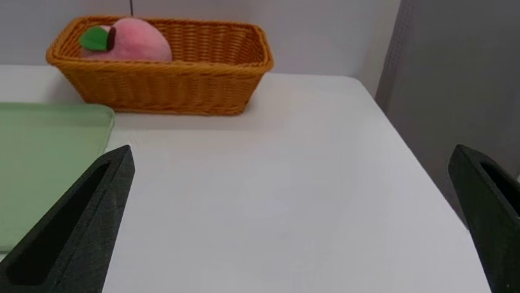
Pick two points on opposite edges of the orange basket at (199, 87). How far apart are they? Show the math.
Real size: about 27.1 cm
Opposite edges: (47, 60), (268, 71)
Size in pixels = sqrt((268 - 47)^2 + (71 - 60)^2) = 221 px
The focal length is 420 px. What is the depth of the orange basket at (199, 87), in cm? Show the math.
Depth = focal length * real size / size in pixels = 420 * 27.1 / 221 = 51.5 cm
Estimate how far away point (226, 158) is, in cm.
51.6
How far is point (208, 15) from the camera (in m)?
0.674
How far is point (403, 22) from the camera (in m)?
0.929
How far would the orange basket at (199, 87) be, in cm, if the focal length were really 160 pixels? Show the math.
Depth = focal length * real size / size in pixels = 160 * 27.1 / 221 = 19.6 cm
